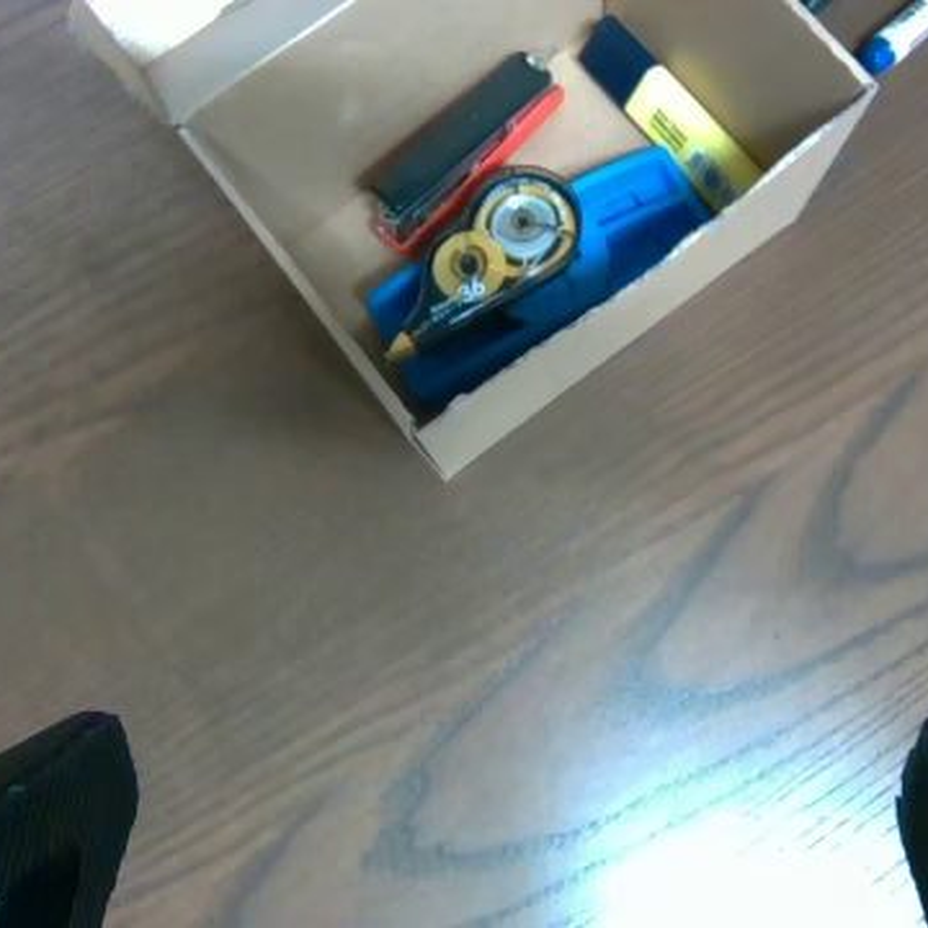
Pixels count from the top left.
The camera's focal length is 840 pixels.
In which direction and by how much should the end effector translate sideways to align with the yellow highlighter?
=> 2.5 inches right
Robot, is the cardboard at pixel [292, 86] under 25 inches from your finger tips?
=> yes
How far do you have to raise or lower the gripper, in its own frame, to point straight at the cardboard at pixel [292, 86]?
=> 2.5 inches up
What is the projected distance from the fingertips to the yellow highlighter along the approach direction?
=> approximately 12.7 inches
